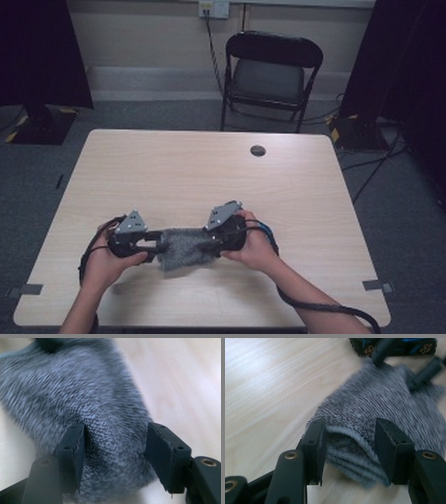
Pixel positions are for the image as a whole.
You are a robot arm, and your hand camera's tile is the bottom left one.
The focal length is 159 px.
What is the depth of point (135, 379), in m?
0.17
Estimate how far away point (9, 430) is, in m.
0.13
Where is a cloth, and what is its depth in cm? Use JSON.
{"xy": [75, 389], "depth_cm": 9.8}
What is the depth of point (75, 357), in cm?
11.1
